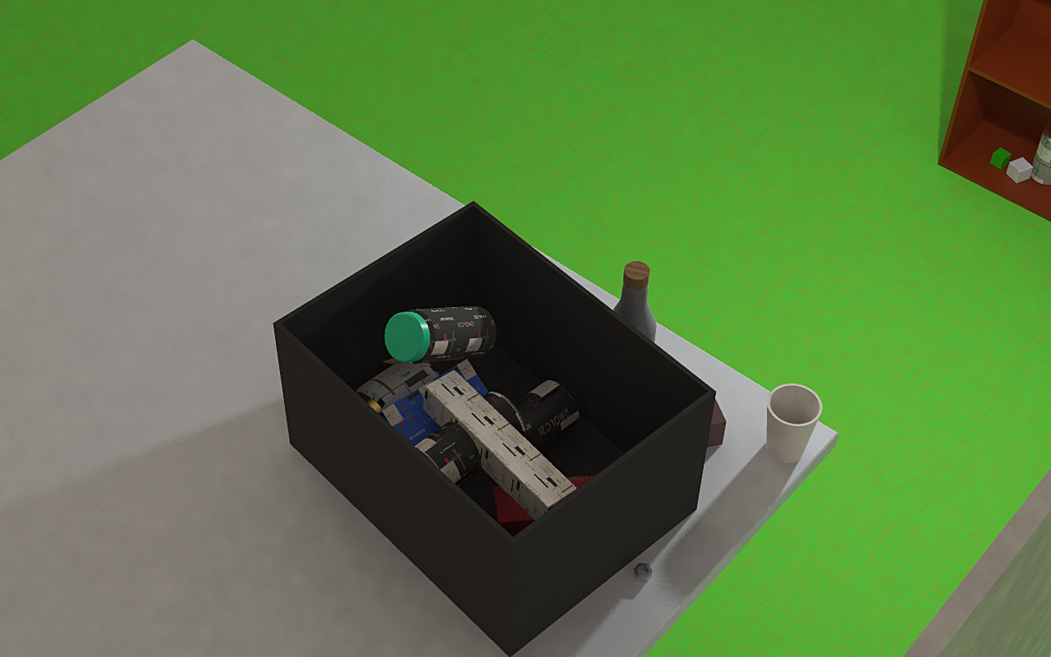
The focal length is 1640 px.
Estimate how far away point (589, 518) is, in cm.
174.7
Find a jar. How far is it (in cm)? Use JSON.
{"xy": [440, 334], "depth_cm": 181.0}
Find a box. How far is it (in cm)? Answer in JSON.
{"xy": [498, 445], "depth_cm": 177.7}
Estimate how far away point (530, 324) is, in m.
2.019
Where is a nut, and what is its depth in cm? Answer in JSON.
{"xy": [644, 568], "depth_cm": 189.1}
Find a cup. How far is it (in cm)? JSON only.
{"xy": [791, 420], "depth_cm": 201.3}
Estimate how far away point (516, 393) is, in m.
2.064
